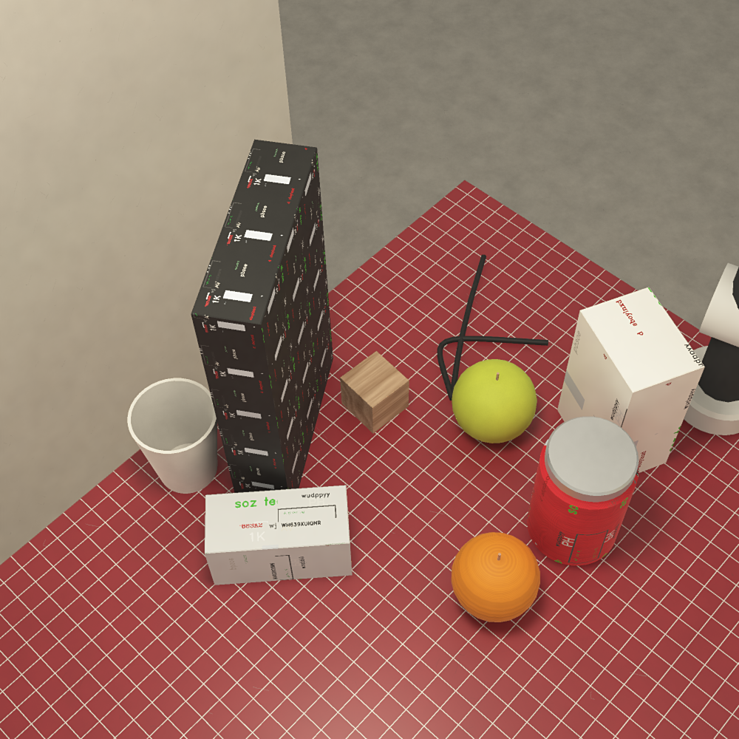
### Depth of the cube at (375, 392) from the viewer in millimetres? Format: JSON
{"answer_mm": 1087}

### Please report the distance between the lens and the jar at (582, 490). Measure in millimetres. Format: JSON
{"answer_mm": 922}

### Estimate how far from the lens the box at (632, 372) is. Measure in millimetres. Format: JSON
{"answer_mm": 952}

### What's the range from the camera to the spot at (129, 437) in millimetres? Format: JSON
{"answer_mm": 1694}

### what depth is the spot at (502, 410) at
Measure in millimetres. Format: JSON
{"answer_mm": 1051}

